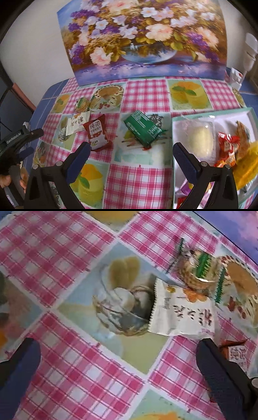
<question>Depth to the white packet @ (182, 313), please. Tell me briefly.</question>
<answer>216 mm or so.</answer>
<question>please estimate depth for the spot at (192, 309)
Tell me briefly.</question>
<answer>Looks like 220 mm.</answer>
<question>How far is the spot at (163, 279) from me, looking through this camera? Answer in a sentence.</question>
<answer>I'd estimate 244 mm.</answer>
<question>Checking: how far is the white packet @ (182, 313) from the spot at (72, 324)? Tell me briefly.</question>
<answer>roughly 114 mm</answer>
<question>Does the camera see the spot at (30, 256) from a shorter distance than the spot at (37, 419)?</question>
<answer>nope</answer>
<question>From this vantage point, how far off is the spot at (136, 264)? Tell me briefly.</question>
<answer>Roughly 241 mm from the viewpoint.</answer>
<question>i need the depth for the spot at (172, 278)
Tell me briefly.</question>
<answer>Close to 248 mm.</answer>
